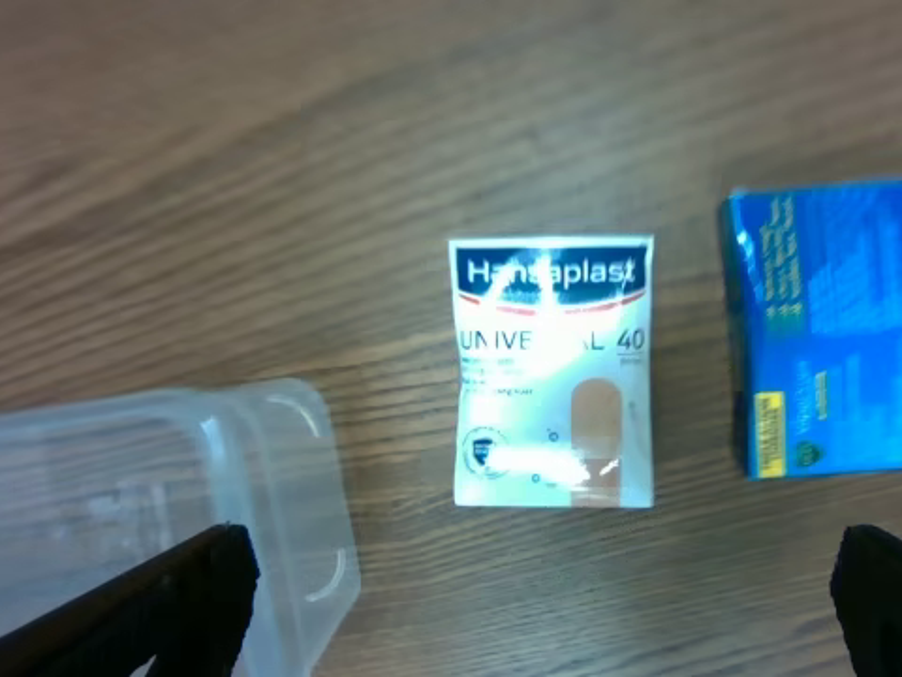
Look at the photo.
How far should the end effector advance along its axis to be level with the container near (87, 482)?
0.166m
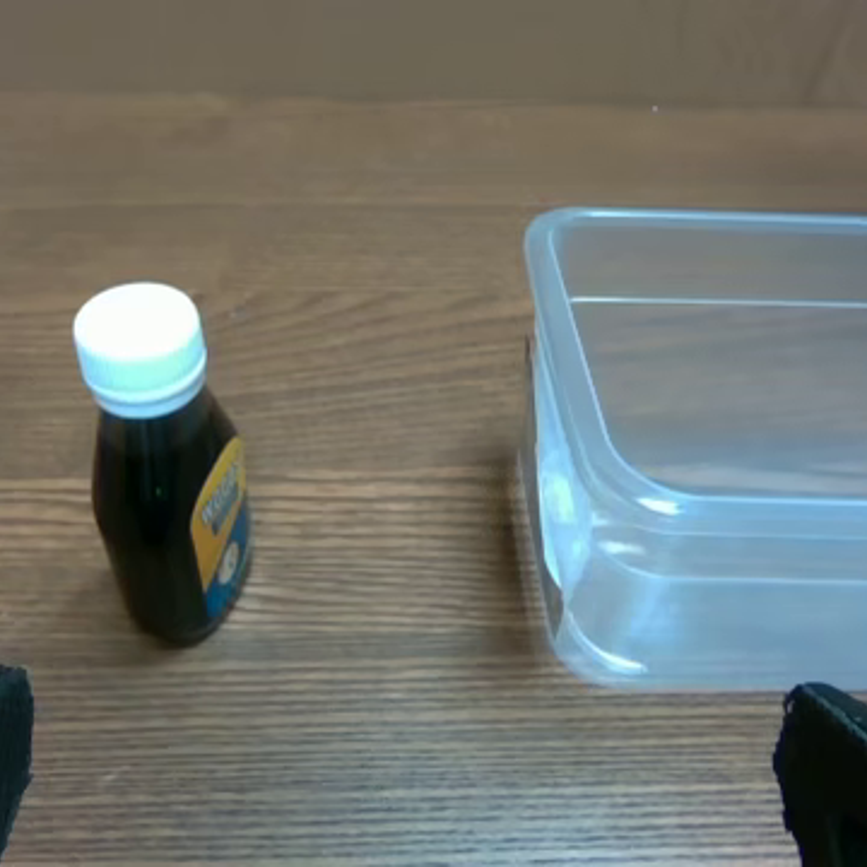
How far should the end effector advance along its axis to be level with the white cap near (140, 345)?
0.100m
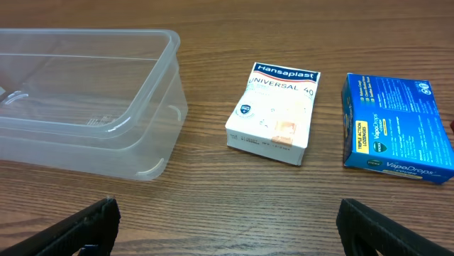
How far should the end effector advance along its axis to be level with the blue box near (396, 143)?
0.108m
